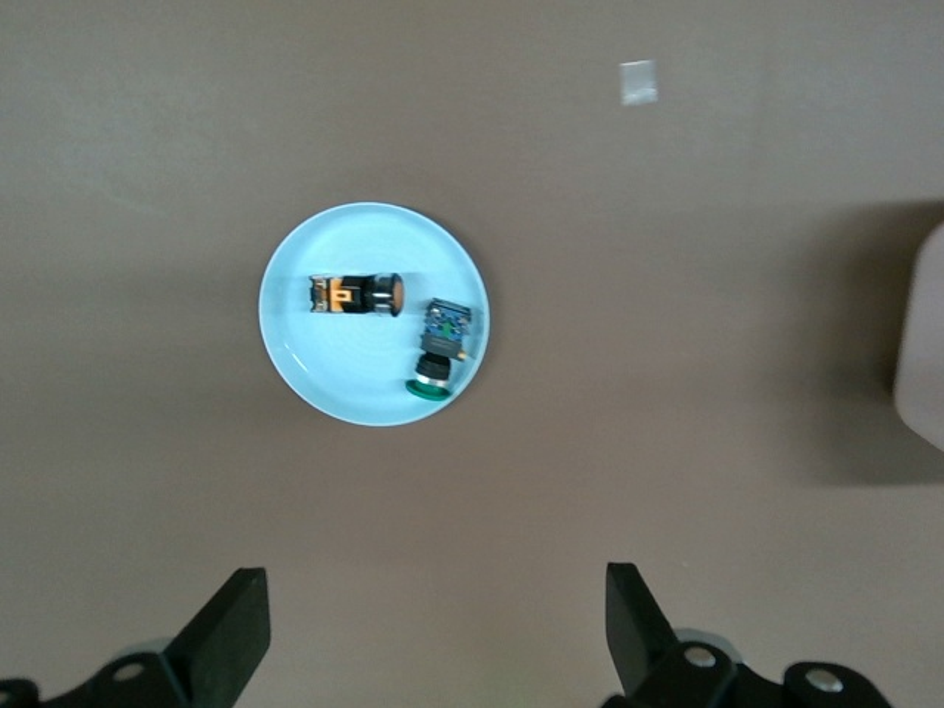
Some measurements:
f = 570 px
Ignoring sideways offset, the light blue plate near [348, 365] is ahead of the fingertips along the gripper's pointing direction by 331 mm.
The left/right displacement of the light blue plate relative to the tool tip is 100 mm to the left.
Aligning the fingers with the light blue plate, as seen in the wrist camera, takes a vertical move of 29 mm up.
